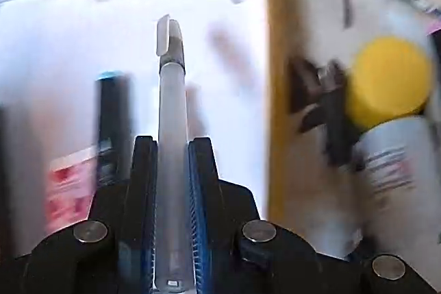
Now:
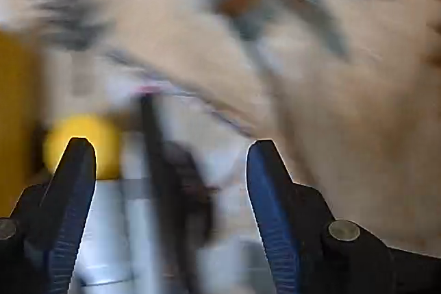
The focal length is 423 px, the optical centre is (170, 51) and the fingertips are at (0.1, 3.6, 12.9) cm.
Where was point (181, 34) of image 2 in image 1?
out of view
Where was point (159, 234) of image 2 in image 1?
out of view
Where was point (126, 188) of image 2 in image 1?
[436, 131]
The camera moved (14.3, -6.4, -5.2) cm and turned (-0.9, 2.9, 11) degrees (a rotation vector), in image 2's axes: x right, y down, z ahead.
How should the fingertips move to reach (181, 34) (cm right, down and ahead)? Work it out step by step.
In image 1: out of view, so can't triangulate
Depth ≈ 25.0 cm
Right of the camera = (x − centre x) × depth ÷ focal length = (181 − 170) × 25.0 ÷ 423 = 0.7 cm
Down from the camera = (y − centre y) × depth ÷ focal length = (34 − 51) × 25.0 ÷ 423 = -1.0 cm
Offset = (right, down, depth) − fingertips = (0.7, -1.0, 25.0) − (0.1, 3.6, 12.9) = (0.6, -4.6, 12.1) cm
Between the fingers? no
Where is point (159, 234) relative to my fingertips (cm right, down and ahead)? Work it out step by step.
In image 1: out of view, so can't triangulate
Depth ≈ 20.8 cm
Right of the camera ≈ -0.6 cm
Down from the camera ≈ 9.6 cm
Offset = (right, down, depth) − fingertips = (-0.6, 9.6, 20.8) − (0.1, 3.6, 12.9) = (-0.7, 6.0, 7.9) cm
Between the fingers? no
